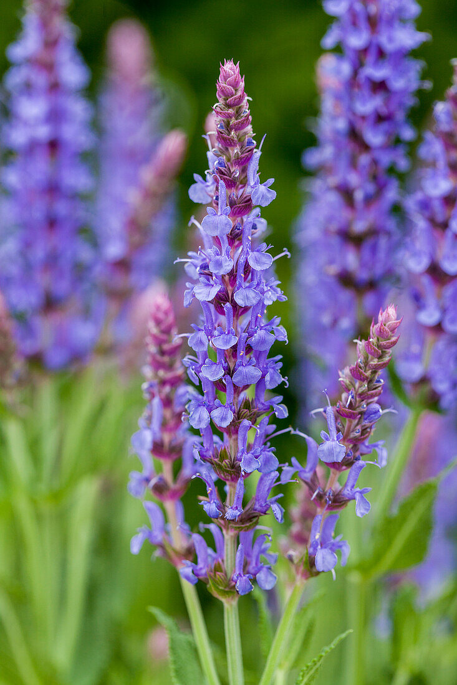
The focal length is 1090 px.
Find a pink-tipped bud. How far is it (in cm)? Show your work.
Location: (155, 185)
Opposite edges: (130, 245), (178, 131)
Span in the image = sqrt((178 - 130)**2 + (245 - 131)**2) = 124 px
Real span ~ 3.9 cm
Depth = focal length * real span / span in the image = 1090 * 3.9 / 124 = 34.3 cm
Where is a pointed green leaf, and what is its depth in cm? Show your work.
Location: (403, 533)
Opposite edges: (372, 578), (437, 479)
Span in the image = sqrt((437 - 372)**2 + (578 - 479)**2) = 118 px
Real span ~ 3.1 cm
Depth = focal length * real span / span in the image = 1090 * 3.1 / 118 = 28.6 cm
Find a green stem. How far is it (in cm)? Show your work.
Location: (399, 461)
Opposite edges: (380, 514), (418, 405)
Span in the image = sqrt((418 - 380)**2 + (514 - 405)**2) = 115 px
Real span ~ 3.1 cm
Depth = focal length * real span / span in the image = 1090 * 3.1 / 115 = 29.4 cm
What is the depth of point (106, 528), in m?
0.423
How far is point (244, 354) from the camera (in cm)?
22.3
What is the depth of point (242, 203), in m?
0.223
